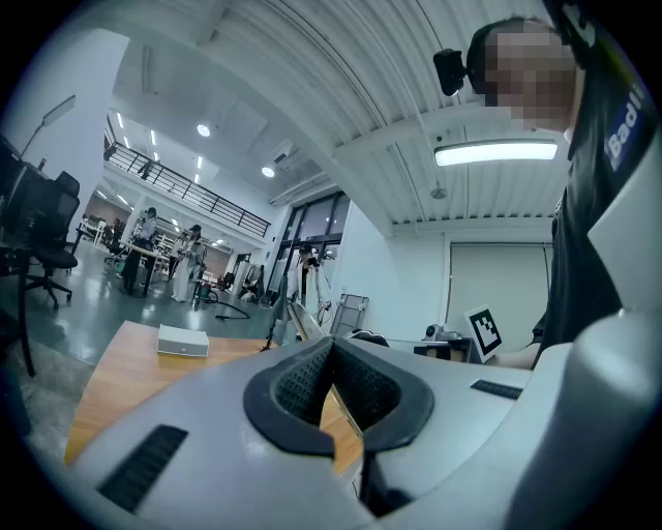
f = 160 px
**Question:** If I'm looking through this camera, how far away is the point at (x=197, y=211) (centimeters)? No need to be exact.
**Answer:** 412 centimeters

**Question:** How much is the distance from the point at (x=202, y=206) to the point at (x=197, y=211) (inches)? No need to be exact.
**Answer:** 10 inches

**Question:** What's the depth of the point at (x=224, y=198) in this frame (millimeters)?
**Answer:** 4697 millimeters

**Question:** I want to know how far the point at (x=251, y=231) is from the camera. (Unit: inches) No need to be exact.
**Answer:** 216 inches

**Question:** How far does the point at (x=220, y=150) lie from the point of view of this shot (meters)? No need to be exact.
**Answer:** 3.65 meters

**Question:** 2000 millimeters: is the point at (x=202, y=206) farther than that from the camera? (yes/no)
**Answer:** Yes

